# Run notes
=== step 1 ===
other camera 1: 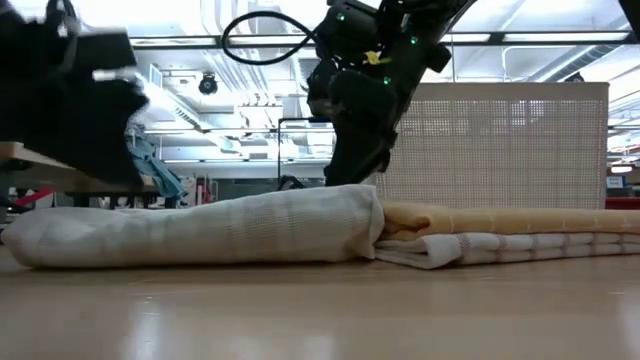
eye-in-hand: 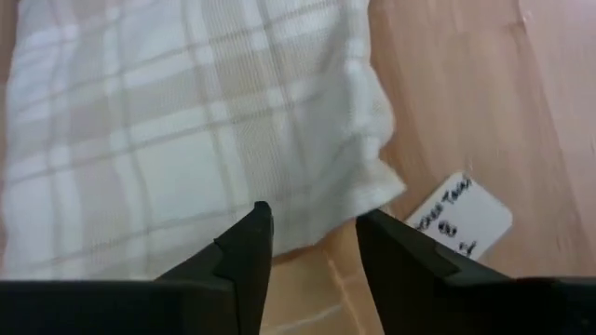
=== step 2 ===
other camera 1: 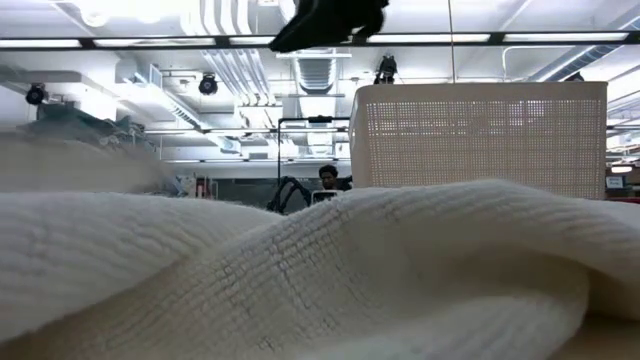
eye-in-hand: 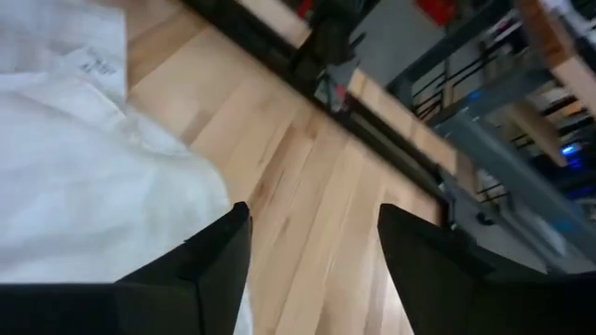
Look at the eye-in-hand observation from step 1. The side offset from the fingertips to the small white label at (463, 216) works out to 7.4cm to the right.
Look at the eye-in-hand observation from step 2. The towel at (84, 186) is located 27.2cm from the end effector's fingertips.
